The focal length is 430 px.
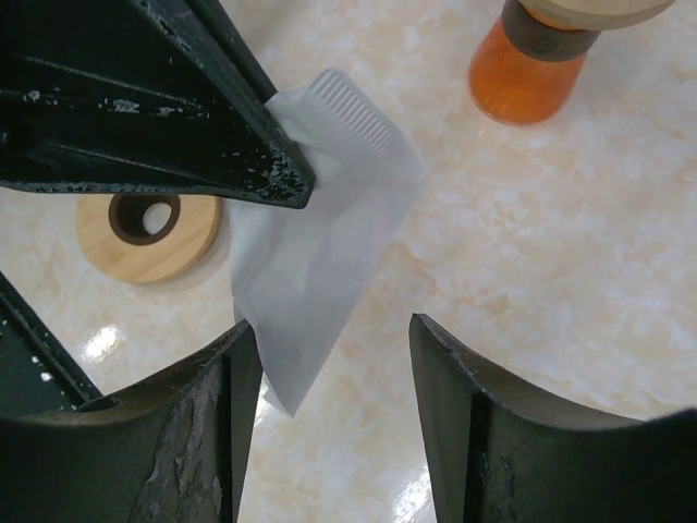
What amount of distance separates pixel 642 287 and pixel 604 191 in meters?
0.084

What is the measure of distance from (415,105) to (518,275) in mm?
175

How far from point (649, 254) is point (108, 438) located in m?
0.404

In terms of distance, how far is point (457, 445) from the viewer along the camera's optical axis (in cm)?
9.0

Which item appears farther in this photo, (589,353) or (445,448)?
(589,353)

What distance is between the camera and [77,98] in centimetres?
9.3

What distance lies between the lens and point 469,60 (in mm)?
389

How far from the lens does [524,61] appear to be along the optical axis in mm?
310

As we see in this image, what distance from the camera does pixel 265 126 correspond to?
10.4 cm

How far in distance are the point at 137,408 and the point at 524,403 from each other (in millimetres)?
67

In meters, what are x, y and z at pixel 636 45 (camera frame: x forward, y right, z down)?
(0.383, 0.262, -0.200)

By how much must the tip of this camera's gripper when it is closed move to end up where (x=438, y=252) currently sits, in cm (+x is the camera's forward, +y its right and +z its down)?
(20.6, 7.8, -3.1)

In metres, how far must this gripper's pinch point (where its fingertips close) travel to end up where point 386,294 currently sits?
0.204

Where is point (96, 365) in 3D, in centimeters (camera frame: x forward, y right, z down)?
(35.1, -20.9, 8.3)

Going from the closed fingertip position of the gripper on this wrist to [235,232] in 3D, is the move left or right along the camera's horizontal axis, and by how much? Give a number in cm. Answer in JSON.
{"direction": "left", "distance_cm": 3.0}

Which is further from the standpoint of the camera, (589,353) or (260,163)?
(589,353)

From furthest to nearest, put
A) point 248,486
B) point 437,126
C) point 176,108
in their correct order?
point 437,126
point 248,486
point 176,108

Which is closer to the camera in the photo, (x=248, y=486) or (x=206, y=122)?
(x=206, y=122)

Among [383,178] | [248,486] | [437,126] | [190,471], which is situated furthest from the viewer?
[437,126]

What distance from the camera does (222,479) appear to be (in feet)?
0.317

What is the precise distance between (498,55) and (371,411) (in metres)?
0.293

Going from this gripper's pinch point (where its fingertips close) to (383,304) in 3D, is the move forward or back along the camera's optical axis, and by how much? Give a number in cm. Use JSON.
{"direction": "forward", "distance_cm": 20.0}

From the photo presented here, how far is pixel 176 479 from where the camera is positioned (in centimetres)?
7.0

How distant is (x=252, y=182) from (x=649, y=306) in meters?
0.350

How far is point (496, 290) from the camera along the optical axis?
1.134 feet

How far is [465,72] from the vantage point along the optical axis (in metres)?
0.387

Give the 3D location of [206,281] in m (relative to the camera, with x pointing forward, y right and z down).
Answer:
(0.361, -0.120, 0.014)
